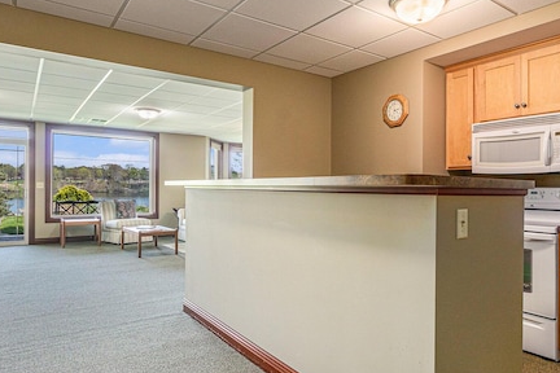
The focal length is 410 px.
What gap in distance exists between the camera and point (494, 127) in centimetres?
323

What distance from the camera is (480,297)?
65.0 inches

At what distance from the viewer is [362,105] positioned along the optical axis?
4329 millimetres

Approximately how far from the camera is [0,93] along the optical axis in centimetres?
585

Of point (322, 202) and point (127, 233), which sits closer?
point (322, 202)

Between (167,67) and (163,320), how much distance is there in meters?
2.20

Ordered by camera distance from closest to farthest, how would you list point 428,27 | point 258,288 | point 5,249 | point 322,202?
1. point 322,202
2. point 258,288
3. point 428,27
4. point 5,249

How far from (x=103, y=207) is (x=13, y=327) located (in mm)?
5398

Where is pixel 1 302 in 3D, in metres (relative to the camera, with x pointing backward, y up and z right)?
(-4.14, -1.11, -2.64)

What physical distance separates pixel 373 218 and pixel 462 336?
59 cm

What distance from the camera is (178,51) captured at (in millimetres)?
3802

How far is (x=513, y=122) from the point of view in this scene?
311 centimetres

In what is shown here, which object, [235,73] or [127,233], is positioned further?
[127,233]

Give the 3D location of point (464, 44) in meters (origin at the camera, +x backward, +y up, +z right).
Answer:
(-3.23, 1.17, 1.53)

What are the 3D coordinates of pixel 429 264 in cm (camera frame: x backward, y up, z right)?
(-150, -30, 57)

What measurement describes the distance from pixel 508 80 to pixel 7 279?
5839 millimetres

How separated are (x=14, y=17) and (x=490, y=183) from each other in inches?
133

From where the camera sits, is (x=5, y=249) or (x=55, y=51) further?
(x=5, y=249)

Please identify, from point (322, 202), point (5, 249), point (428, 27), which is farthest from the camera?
point (5, 249)

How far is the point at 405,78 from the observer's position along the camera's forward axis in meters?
3.79

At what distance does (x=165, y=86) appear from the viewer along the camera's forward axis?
5.15 m

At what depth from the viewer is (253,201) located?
269 centimetres

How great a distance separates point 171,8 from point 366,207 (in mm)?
2212
